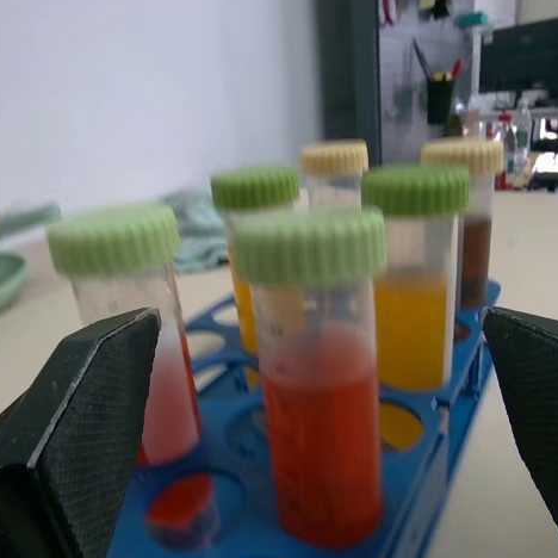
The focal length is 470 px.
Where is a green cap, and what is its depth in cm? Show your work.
Position in the image: (332, 246)
Edges: (235, 256), (385, 243)
Apparent size = √((385 - 235)² + (256 - 243)²) = 151 px
Physical size ≈ 3.2 cm
Depth = focal length × physical size / apparent size = 470 × 3.2 / 151 = 10.0 cm
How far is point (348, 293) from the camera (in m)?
0.10
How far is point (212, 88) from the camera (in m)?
0.86
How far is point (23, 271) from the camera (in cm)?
41.1
